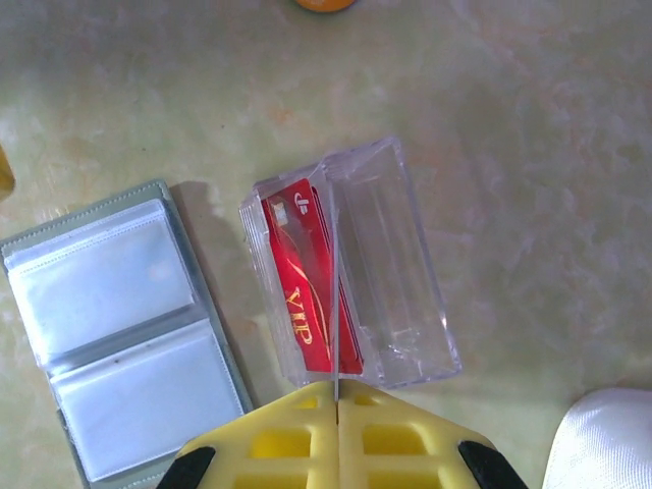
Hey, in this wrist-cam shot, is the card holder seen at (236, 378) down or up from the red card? Down.
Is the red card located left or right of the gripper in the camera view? Left.
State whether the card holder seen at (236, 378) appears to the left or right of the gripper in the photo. Left.
